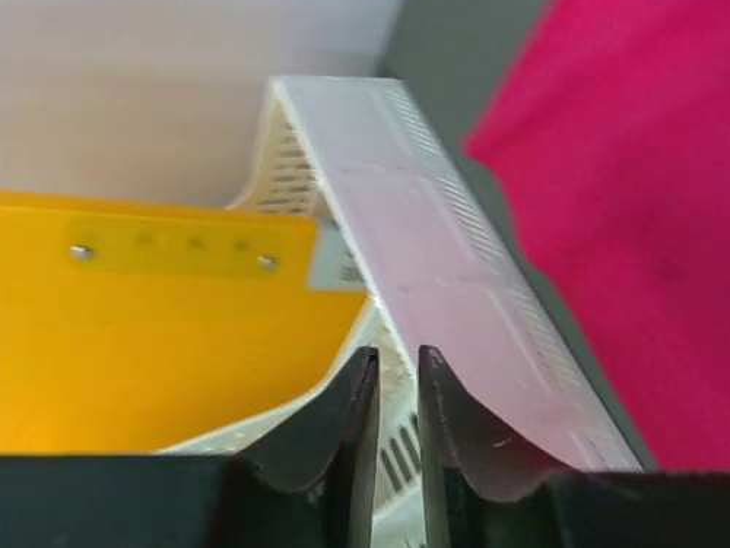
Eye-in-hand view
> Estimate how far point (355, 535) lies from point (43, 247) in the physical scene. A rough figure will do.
10in
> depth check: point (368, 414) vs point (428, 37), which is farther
Point (428, 37)
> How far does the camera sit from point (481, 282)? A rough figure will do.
12in
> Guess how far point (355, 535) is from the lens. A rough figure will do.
3in
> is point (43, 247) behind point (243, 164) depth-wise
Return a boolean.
False
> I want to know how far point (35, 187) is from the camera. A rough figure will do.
15in
